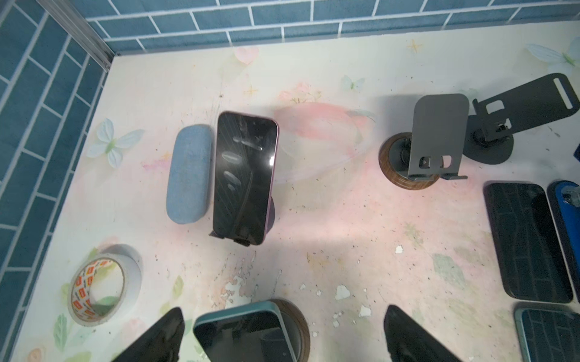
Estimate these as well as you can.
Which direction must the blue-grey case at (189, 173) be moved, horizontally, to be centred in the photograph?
Right
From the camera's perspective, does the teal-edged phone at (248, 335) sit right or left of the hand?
Left
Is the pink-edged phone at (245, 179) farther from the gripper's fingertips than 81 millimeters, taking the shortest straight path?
Yes
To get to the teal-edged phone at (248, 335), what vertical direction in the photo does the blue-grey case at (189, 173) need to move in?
Down
